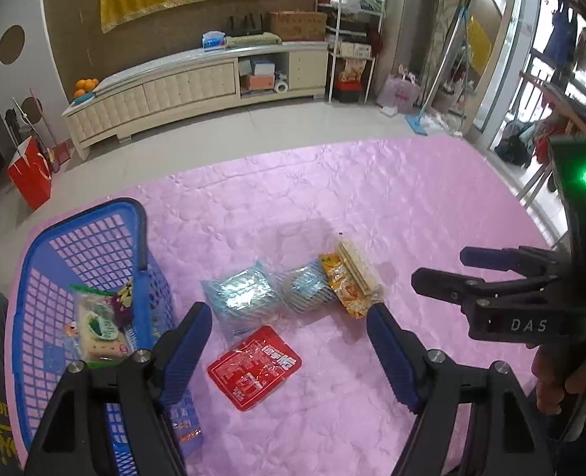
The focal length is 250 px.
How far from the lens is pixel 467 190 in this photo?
0.41 m

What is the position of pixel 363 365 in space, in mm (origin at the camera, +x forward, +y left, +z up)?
(238, -76, -136)

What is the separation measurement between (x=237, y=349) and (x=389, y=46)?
1.84 metres

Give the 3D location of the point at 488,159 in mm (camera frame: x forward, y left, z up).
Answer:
(1337, -1411, 566)

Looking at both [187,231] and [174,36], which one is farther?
[174,36]

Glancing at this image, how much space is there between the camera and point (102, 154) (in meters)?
1.17

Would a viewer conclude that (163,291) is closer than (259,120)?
Yes

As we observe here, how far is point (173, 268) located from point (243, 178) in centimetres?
18.4

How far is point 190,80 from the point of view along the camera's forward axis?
44.12 inches

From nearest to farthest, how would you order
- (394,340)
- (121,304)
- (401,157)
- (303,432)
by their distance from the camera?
1. (394,340)
2. (303,432)
3. (121,304)
4. (401,157)

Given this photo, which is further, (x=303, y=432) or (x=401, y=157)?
(x=401, y=157)

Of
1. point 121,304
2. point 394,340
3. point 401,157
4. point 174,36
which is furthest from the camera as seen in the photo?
point 174,36

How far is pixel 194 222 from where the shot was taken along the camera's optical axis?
34.1 centimetres

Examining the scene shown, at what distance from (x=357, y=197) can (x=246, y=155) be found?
2.896ft

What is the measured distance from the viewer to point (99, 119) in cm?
102.8

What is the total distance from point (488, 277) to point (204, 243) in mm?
427

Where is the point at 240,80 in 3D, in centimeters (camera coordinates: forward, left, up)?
(129.6, 31.4, 96.7)

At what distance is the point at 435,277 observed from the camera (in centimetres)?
13.0

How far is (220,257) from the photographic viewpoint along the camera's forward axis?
31.0cm

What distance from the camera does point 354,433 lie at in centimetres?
19.3

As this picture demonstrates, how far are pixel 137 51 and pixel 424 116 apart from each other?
2024mm

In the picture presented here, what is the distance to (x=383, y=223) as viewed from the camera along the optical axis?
354 mm

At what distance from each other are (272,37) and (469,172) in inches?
51.11
